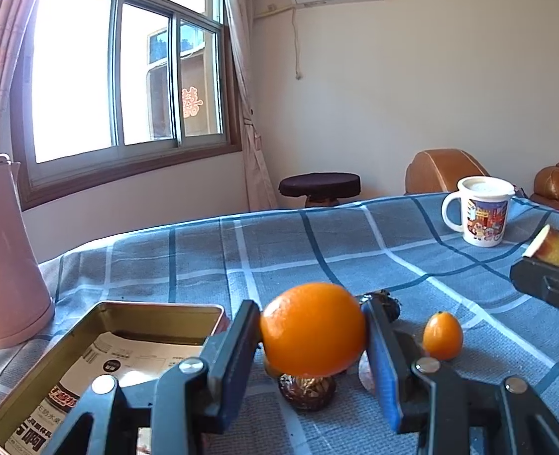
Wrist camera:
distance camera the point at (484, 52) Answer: About 1.8m
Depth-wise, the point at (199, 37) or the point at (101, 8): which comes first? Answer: The point at (101, 8)
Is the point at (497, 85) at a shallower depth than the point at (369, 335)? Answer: Nope
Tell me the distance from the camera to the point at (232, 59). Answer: About 2.2m
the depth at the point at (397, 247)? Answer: About 0.4m
